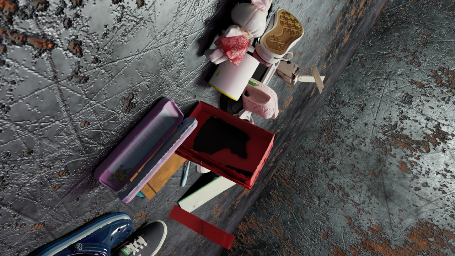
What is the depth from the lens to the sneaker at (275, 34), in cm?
77.9
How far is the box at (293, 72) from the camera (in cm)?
106.1
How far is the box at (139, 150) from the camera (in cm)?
65.5
